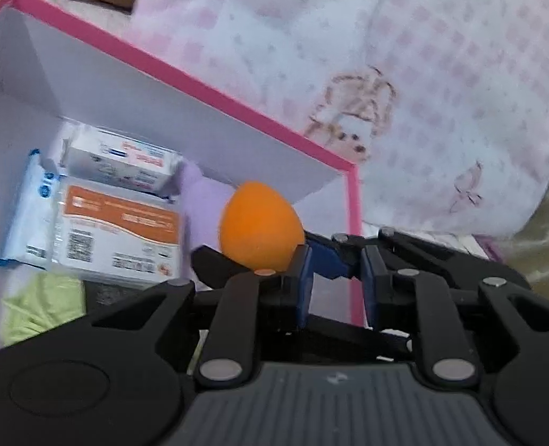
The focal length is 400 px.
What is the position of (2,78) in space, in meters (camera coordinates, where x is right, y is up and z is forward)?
(-0.211, 0.096, 0.234)

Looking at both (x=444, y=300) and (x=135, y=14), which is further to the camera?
(x=135, y=14)

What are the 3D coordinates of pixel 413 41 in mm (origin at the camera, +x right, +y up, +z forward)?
(124, 164, 319)

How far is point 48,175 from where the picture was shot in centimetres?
23.4

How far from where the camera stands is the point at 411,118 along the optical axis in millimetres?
372

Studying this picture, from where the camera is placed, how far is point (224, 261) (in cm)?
17.2

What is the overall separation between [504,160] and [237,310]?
0.485 m

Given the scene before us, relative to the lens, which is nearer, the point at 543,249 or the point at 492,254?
the point at 492,254

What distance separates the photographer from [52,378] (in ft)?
0.196

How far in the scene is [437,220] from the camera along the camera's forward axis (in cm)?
48.6

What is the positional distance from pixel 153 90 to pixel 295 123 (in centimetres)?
12.5

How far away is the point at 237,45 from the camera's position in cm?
27.2

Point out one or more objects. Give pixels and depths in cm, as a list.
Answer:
- orange egg-shaped sponge (260,230): 17.5 cm
- white carton (123,156): 26.1 cm
- pink checked pillow (383,20): 30.1 cm
- pink box (224,100): 24.9 cm
- orange-white packet (118,233): 23.2 cm

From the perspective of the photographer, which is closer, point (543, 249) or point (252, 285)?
point (252, 285)

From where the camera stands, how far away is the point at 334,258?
192 mm

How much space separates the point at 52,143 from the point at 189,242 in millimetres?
132

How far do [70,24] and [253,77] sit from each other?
14.1cm

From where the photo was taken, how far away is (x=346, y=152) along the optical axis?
361 millimetres
